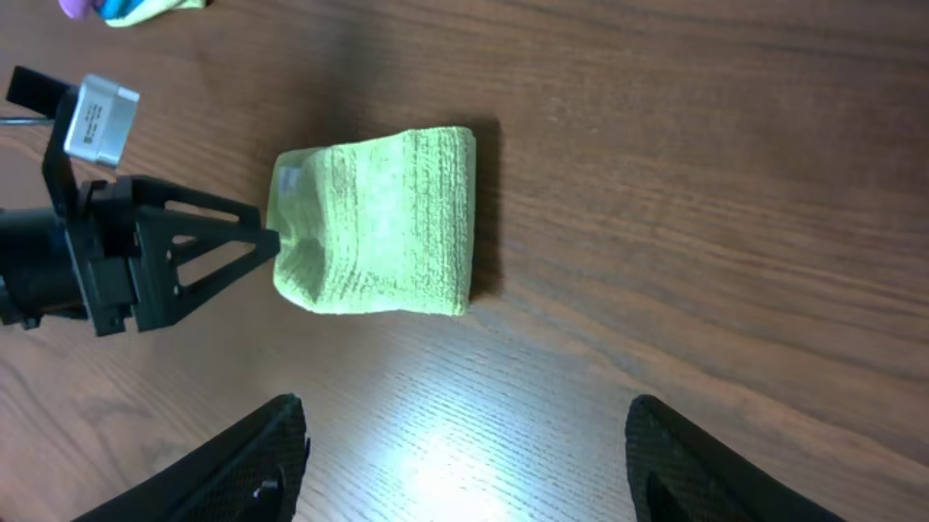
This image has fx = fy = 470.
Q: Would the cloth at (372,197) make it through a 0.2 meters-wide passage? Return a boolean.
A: True
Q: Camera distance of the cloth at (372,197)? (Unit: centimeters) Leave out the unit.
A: 30
